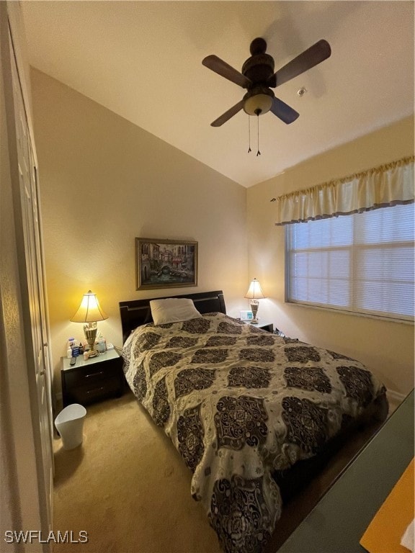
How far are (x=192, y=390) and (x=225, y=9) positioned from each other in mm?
2619

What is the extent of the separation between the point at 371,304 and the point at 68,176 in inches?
144

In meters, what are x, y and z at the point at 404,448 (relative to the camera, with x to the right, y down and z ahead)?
(0.74, 0.65, 0.83)

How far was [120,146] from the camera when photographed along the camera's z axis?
2736 mm

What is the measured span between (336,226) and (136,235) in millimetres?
2538

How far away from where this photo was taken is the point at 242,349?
2.11 meters

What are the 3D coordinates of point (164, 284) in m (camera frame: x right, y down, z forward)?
(-0.60, 0.12, 3.09)

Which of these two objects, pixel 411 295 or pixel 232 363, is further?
pixel 411 295

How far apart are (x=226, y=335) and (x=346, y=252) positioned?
1775mm

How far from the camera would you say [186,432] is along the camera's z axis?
135cm

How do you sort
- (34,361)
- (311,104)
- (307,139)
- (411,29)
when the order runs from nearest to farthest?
(34,361) < (411,29) < (311,104) < (307,139)

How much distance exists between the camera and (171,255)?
3.11 m

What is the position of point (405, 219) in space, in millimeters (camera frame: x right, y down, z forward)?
(1987, -575, 2229)

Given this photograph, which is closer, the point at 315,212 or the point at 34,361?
the point at 34,361

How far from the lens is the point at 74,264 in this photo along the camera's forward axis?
8.20ft

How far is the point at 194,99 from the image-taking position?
223 cm

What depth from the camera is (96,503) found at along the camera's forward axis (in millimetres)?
1378

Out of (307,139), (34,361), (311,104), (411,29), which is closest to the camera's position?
(34,361)

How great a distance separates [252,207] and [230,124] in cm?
150

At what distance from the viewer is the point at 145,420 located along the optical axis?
2.12 meters

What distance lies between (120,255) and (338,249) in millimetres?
2723

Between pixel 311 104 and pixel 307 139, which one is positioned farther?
pixel 307 139

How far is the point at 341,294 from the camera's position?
2770 millimetres
